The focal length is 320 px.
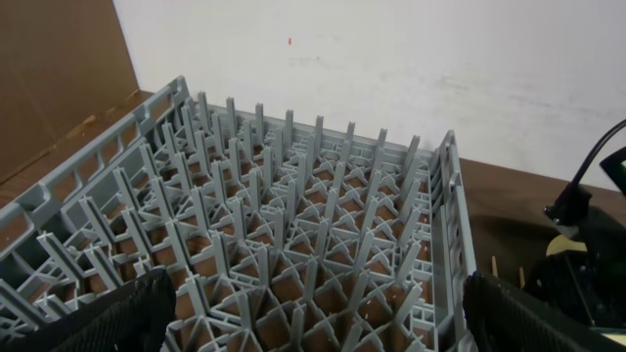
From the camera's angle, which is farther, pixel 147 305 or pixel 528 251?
pixel 528 251

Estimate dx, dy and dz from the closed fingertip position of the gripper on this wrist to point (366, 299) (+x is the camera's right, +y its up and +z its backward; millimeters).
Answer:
(61, -112, -282)

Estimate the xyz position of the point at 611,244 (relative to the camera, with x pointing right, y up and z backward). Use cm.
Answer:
(26.9, -6.2, -28.6)

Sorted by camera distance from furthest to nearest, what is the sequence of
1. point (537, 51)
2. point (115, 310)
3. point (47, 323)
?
point (537, 51) → point (47, 323) → point (115, 310)

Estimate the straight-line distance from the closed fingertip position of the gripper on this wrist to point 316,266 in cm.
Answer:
30.5

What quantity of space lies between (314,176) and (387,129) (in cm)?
19.5

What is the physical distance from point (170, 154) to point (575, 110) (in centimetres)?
67.8

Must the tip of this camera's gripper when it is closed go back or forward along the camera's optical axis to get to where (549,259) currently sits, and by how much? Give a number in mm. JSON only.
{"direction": "forward", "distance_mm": 205}

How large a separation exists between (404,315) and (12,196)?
57.6 cm

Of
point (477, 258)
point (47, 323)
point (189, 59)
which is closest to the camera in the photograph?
point (47, 323)

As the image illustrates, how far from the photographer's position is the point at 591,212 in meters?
0.32

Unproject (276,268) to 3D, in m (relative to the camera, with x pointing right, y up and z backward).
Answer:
(-0.050, -0.116, -0.404)

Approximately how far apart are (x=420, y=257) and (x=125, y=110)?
636 mm

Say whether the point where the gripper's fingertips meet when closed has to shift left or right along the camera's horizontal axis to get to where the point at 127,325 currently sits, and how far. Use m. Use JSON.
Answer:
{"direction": "left", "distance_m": 0.043}

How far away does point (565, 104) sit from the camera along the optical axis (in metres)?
0.52

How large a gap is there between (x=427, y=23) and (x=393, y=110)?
0.514 feet

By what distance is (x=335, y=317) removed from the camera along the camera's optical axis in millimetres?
357

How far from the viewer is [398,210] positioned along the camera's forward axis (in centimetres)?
49.6

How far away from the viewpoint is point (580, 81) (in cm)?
49.5

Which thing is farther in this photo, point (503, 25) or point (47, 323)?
point (503, 25)

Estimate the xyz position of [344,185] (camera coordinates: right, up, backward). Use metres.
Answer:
(0.047, -0.014, -0.518)

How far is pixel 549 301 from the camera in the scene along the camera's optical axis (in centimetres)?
29.6

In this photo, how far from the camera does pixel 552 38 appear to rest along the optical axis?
469 mm

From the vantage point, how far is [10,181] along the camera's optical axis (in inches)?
19.15

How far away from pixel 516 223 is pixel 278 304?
1.295 feet

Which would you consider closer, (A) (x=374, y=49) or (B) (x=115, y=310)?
(B) (x=115, y=310)

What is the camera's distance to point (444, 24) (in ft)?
1.61
